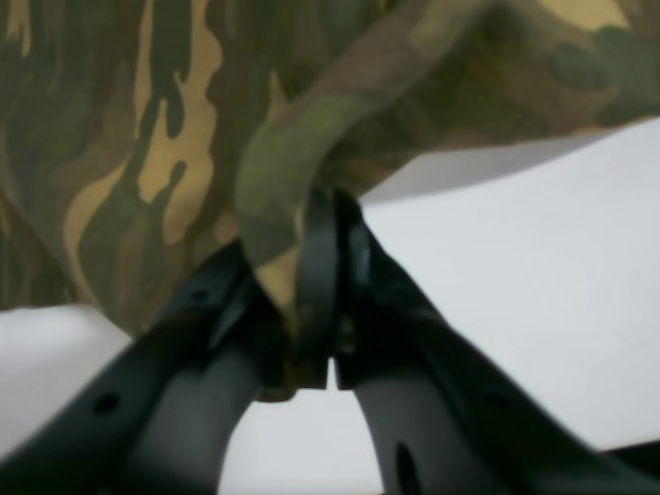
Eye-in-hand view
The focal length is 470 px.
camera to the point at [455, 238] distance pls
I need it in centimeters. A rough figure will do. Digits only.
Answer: 16
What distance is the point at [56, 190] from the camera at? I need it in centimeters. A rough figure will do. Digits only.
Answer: 17
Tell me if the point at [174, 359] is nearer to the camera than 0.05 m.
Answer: No
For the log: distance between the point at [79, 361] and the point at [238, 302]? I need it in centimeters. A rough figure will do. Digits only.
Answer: 18
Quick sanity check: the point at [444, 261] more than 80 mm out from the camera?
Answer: Yes
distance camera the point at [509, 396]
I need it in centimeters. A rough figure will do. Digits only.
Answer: 6
